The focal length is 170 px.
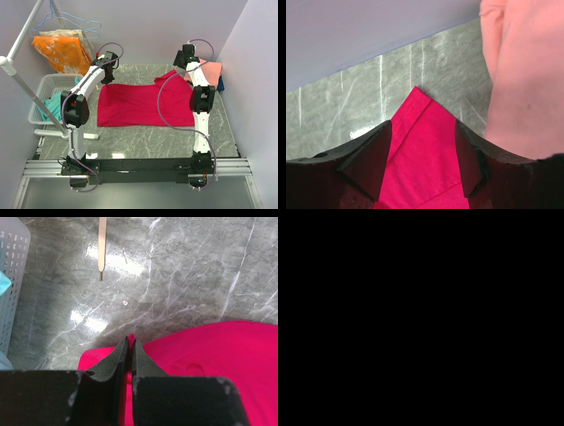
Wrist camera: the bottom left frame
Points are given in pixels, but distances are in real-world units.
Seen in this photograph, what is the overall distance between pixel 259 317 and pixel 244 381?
11.2 centimetres

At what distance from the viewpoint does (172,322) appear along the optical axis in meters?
0.270

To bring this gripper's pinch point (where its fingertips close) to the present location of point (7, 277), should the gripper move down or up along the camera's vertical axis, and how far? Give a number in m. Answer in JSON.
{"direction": "up", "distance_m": 0.059}

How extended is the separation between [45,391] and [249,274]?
29.0cm

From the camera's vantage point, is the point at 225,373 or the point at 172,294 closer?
the point at 172,294

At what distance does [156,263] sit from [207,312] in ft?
0.351

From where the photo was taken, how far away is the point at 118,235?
0.795 ft

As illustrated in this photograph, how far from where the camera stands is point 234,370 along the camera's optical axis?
28.2 centimetres

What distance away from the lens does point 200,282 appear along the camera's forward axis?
0.252m

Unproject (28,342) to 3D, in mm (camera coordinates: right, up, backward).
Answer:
(-191, -36, -294)

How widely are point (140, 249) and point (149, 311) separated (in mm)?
92

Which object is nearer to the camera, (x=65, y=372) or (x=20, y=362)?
(x=65, y=372)

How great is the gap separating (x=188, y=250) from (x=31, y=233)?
0.232 m

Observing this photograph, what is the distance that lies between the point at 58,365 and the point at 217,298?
0.943 feet

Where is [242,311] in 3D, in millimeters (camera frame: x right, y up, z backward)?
(161, 17, -259)

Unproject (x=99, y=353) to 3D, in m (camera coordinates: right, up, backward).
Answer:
(-0.064, -0.051, -0.283)

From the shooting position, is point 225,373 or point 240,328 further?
point 225,373

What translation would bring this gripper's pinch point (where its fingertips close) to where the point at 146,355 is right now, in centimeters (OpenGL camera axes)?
(1.1, -0.2, 4.6)

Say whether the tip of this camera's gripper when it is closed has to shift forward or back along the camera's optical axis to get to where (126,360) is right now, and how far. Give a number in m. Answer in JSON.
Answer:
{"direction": "back", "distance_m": 0.053}

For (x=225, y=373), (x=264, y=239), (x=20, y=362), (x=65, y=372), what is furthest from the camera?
(x=20, y=362)

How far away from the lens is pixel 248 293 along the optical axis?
25.1 cm

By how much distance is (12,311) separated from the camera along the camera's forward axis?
0.857 feet

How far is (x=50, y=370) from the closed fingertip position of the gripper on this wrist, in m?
0.115

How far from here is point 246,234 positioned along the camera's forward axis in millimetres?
232

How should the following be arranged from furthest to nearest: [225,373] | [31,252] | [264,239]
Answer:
[225,373], [31,252], [264,239]

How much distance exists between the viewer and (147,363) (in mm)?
91

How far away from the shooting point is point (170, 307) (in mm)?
264
